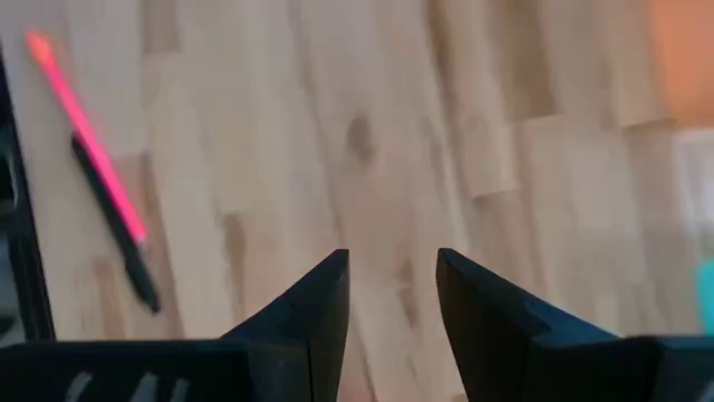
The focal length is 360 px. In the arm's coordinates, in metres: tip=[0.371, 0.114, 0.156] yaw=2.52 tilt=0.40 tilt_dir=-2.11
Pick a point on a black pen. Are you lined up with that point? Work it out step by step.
Black pen: pixel (140, 278)
Going straight down, the gripper lands at: (387, 236)
Error right in the image ≈ -0.184 m
Error up in the image ≈ -0.031 m
Image right, in the arm's axes = (cos(yaw), sin(yaw)) = (cos(2.52), sin(2.52)) = (-0.813, 0.582)
Image up, in the arm's axes = (-sin(yaw), cos(yaw)) = (-0.582, -0.813)
Move = error right × image right + error up × image up = -0.184 × (-0.813, 0.582) + (-0.031) × (-0.582, -0.813) = (0.168, -0.082) m
Goal = tip + move = (0.371, 0.114) + (0.168, -0.082) = (0.539, 0.032) m
Length of the move = √(0.168² + (-0.082)²) = 0.187 m
Lined up (within 0.02 m)? 0.187 ≥ 0.02, so no
